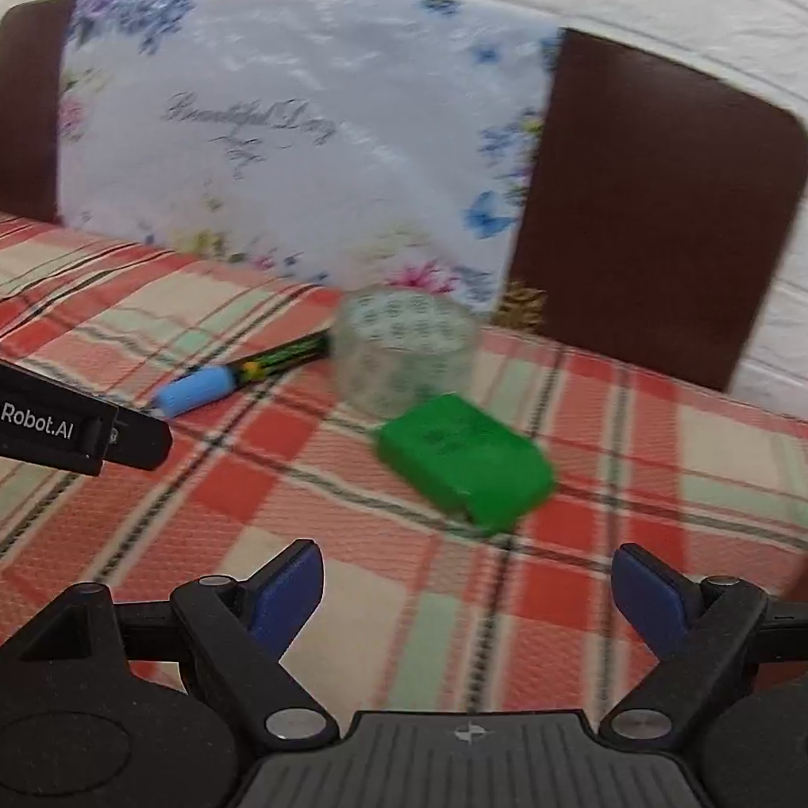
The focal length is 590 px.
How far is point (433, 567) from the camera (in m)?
0.25
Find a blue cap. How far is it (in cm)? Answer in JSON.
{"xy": [229, 383], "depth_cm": 30.7}
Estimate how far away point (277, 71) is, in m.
0.40
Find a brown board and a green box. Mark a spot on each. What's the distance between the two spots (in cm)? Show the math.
Brown board: pixel (658, 209), depth ≈ 40.8 cm
Green box: pixel (467, 459), depth ≈ 28.3 cm
Offset across the image ≈ 22.4 cm
Depth offset = 40.8 - 28.3 = 12.5 cm
Straight-line distance = √(offset across the image² + depth offset²) = √(22.4² + 12.5²) = 25.7 cm
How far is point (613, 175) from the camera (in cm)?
40.3
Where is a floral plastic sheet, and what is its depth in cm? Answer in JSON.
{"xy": [309, 137], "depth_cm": 42.1}
